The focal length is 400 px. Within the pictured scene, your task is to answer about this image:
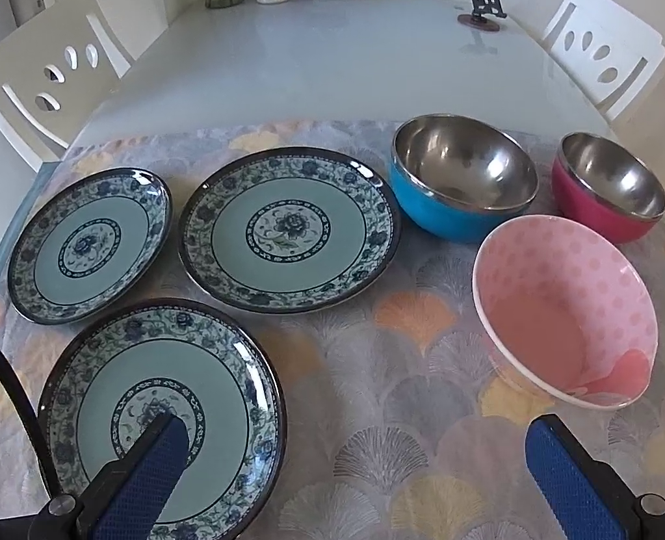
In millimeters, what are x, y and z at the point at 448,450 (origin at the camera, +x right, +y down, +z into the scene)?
(70, 109, 218)

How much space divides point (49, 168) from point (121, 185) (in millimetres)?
147

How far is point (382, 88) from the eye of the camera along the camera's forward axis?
1.567 feet

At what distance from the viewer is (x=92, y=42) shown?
584mm

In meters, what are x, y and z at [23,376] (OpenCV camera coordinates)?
(-0.248, 0.077, 0.240)

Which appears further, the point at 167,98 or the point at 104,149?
the point at 167,98

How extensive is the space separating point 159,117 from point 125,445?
1.284 ft

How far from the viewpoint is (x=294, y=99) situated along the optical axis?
1.498 ft

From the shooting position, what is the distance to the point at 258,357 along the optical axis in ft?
0.793

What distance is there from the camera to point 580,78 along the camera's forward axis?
2.065 ft

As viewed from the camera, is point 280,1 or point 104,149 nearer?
point 104,149

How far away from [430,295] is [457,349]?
0.151ft

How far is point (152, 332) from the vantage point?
258 millimetres

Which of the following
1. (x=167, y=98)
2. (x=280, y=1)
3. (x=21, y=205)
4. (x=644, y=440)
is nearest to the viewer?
(x=644, y=440)

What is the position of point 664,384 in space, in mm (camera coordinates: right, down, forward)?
(269, 87, 233)

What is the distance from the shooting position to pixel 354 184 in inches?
13.49

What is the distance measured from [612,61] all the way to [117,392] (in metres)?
0.883

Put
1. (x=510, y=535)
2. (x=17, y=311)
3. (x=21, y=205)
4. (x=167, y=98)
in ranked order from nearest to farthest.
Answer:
(x=510, y=535) < (x=17, y=311) < (x=21, y=205) < (x=167, y=98)

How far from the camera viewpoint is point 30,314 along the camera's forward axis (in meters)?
0.257

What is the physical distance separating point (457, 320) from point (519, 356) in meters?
0.052

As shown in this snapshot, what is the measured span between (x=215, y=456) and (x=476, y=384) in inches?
6.81

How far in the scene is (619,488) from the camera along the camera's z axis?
0.061 m

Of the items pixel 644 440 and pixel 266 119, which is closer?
pixel 644 440
